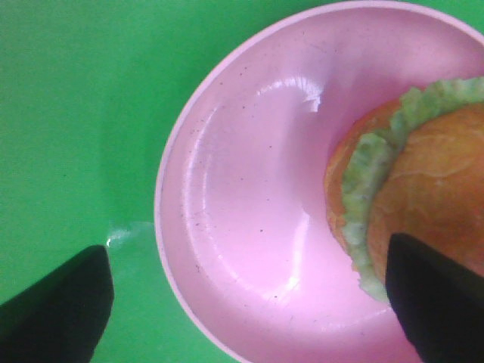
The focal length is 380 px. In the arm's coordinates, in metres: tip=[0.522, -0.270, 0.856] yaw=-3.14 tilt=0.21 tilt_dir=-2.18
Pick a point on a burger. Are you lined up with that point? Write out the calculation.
Burger: pixel (405, 169)
Spot straight below the gripper: (218, 192)
Error right in the picture ≈ 0.071 m
Error up in the picture ≈ 0.025 m
Picture right, in the arm's axes = (cos(yaw), sin(yaw)) = (cos(-3.14), sin(-3.14)) = (-1.000, -0.002)
Picture up, in the arm's axes = (-sin(yaw), cos(yaw)) = (0.002, -1.000)
Move = error right * picture right + error up * picture up = 0.071 * (-1.000, -0.002) + 0.025 * (0.002, -1.000) = (-0.071, -0.025) m
Target = tip + move = (0.522, -0.270) + (-0.071, -0.025) = (0.451, -0.295) m
Distance to move = sqrt((-0.071)^2 + (-0.025)^2) = 0.075 m
Lined up (within 0.02 m)? 0.075 >= 0.02, so no
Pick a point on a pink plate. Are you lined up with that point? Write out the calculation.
Pink plate: pixel (259, 272)
Spot straight below the gripper: (218, 192)
Error right in the picture ≈ 0.025 m
Error up in the picture ≈ -0.050 m
Picture right, in the arm's axes = (cos(yaw), sin(yaw)) = (cos(-3.14), sin(-3.14)) = (-1.000, -0.002)
Picture up, in the arm's axes = (-sin(yaw), cos(yaw)) = (0.002, -1.000)
Move = error right * picture right + error up * picture up = 0.025 * (-1.000, -0.002) + (-0.050) * (0.002, -1.000) = (-0.025, 0.050) m
Target = tip + move = (0.522, -0.270) + (-0.025, 0.050) = (0.497, -0.220) m
Distance to move = sqrt((-0.025)^2 + 0.050^2) = 0.056 m
Lined up (within 0.02 m)? 0.056 >= 0.02, so no
